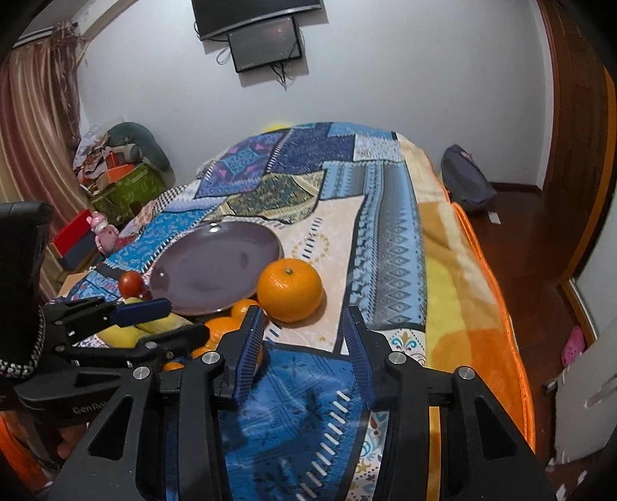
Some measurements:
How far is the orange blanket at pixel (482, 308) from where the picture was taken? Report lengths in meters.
0.186 m, roughly.
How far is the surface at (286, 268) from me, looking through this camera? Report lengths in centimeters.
Somewhere near 23.6 cm.
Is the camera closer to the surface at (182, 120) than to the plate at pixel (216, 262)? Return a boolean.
false
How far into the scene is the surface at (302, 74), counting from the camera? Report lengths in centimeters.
It's about 108.4 cm away.
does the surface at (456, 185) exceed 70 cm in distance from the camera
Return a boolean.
true
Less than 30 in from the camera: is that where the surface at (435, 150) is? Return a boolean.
false
